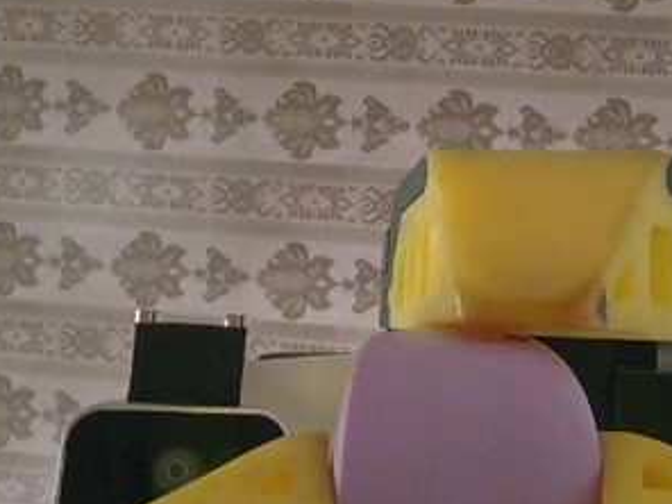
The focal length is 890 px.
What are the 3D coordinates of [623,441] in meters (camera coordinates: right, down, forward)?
(0.028, 0.019, 0.086)

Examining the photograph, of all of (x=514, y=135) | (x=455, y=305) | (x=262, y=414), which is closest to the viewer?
(x=455, y=305)

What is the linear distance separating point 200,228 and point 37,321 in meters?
0.180

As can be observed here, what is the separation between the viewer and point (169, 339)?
0.190 meters

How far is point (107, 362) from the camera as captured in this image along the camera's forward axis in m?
0.855

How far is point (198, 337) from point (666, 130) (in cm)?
61.6

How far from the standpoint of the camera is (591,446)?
3.23 inches

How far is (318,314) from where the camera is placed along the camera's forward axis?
0.804m

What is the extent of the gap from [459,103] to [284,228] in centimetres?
19.0

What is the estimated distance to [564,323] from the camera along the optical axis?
98 millimetres

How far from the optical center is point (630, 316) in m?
0.107

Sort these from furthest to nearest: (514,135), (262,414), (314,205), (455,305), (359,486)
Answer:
(314,205) > (514,135) > (262,414) > (455,305) > (359,486)

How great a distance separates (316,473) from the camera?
86 millimetres

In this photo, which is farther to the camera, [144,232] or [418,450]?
[144,232]

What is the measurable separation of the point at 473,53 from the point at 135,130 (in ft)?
1.020

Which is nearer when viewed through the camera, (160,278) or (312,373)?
(312,373)

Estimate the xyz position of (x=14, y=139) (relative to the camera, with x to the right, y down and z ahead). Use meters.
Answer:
(-0.290, -0.105, 0.842)

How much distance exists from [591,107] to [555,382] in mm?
680

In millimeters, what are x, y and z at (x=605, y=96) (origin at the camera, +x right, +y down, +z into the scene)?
(227, -130, 720)

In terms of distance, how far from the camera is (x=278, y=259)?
80.5 cm

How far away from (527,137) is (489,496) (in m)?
0.689

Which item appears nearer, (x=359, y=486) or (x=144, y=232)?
(x=359, y=486)

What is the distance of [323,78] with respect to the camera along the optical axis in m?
0.772
